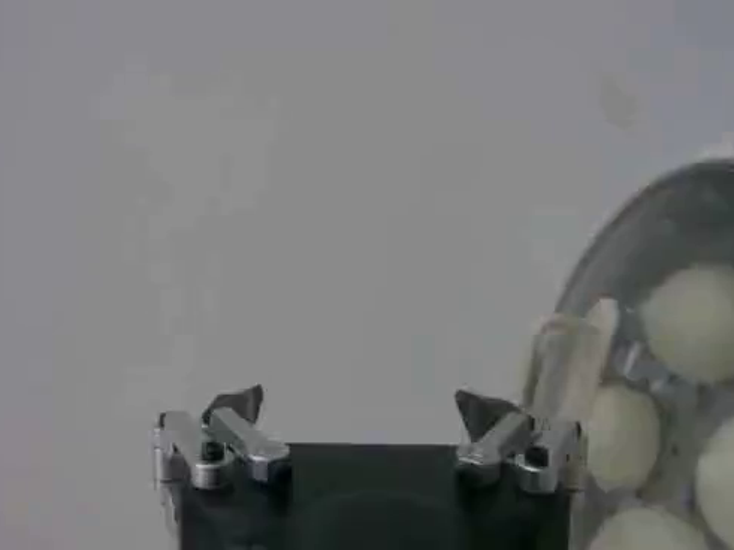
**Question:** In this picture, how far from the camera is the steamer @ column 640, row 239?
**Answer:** 36.3 cm

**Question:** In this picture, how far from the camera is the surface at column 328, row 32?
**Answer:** 61.6 cm

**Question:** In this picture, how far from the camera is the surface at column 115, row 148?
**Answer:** 59.4 cm

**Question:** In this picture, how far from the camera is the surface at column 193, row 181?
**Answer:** 60.5 cm

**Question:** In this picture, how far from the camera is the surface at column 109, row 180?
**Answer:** 59.4 cm

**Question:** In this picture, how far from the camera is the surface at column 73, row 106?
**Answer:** 59.0 cm

